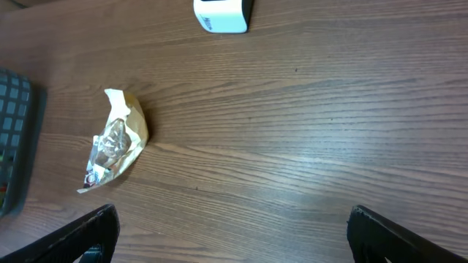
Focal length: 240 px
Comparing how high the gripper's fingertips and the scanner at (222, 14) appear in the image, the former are lower.
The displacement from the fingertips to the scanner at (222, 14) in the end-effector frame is 1.8 centimeters left, 8.3 centimeters up and 36.9 centimeters forward.
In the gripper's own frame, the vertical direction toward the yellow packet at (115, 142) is down.
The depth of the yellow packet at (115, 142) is 43.1 centimeters.
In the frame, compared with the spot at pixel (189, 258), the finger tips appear higher.
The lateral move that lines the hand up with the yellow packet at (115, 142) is 21.4 centimeters left.
